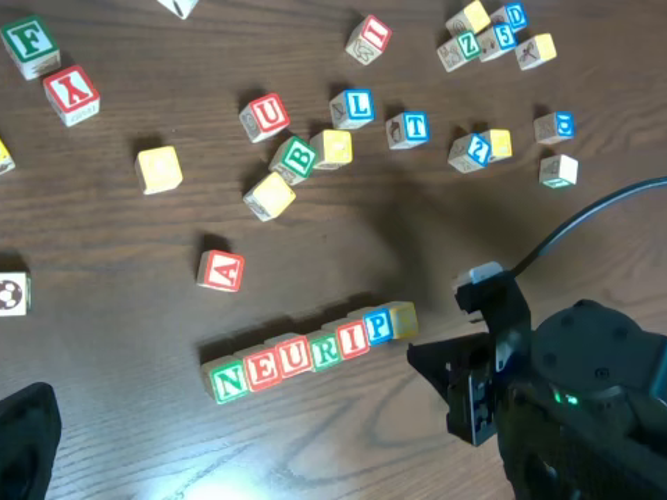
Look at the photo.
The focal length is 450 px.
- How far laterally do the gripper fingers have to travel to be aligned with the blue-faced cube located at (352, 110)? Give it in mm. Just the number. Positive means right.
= +75
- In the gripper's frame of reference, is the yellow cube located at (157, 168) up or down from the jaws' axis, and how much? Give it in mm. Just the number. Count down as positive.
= +29
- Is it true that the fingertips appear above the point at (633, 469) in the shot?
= yes
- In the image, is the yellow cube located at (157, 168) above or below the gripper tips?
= above
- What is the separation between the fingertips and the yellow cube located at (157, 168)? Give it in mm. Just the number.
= 302
